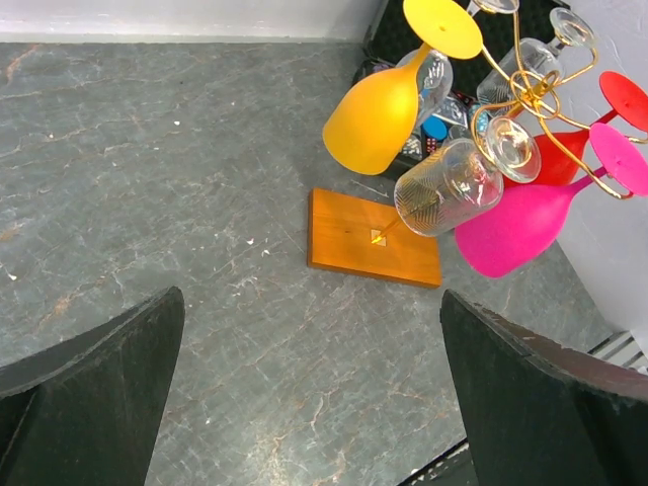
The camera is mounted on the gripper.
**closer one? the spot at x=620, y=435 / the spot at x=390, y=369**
the spot at x=620, y=435

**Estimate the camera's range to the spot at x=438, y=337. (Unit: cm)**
64.4 cm

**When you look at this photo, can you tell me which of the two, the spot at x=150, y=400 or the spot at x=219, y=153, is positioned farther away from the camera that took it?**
the spot at x=219, y=153

